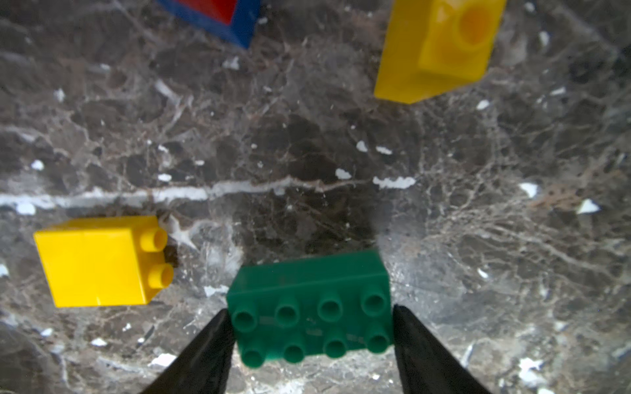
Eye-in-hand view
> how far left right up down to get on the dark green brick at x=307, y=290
0.1 cm to the left, then 1.9 cm up.
